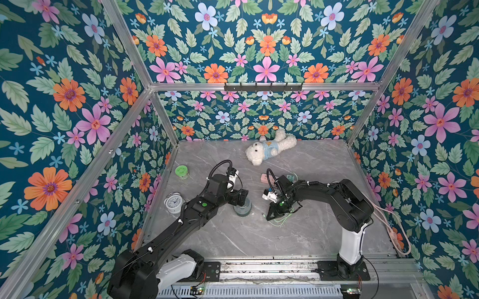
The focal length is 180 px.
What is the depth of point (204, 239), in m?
0.839
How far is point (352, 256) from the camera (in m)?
0.611
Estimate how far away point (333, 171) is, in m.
1.093
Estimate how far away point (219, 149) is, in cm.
119.2
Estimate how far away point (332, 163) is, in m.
1.117
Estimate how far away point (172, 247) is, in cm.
46.4
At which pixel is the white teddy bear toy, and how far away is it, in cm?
(256, 152), 106.0 cm
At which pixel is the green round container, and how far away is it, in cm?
(181, 172), 101.9 cm
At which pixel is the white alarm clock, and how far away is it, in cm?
(174, 201), 92.3 cm
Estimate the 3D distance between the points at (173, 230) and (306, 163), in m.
0.847
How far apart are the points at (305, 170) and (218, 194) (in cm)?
63.0
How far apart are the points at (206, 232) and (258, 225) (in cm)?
24.8
